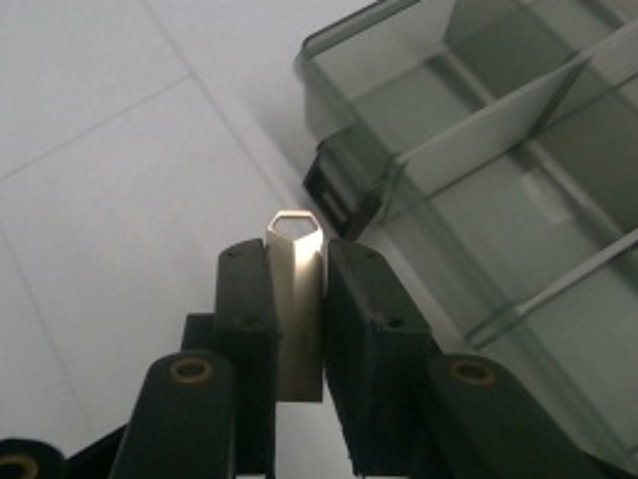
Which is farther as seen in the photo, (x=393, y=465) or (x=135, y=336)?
(x=135, y=336)

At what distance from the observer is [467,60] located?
20.6 cm

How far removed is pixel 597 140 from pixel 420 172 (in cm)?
5.6

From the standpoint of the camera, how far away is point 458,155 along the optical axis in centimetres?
16.9

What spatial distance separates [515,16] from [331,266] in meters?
0.12

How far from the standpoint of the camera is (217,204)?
0.19 meters

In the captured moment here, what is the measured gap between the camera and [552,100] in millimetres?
175

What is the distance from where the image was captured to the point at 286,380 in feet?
0.30

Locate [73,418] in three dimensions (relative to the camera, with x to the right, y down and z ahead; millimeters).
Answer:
(-78, 57, 160)

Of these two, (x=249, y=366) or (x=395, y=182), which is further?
(x=395, y=182)

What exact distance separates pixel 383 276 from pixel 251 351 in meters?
0.03

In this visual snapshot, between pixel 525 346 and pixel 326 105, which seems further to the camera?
pixel 326 105

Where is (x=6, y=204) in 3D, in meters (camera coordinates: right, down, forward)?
(-0.116, -0.013, 0.187)

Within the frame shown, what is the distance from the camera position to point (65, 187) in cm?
19.1

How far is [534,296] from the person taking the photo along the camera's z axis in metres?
0.17

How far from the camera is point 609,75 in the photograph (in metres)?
0.19

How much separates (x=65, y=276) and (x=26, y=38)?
0.11m

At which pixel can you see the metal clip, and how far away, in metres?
(294, 299), 0.091 metres
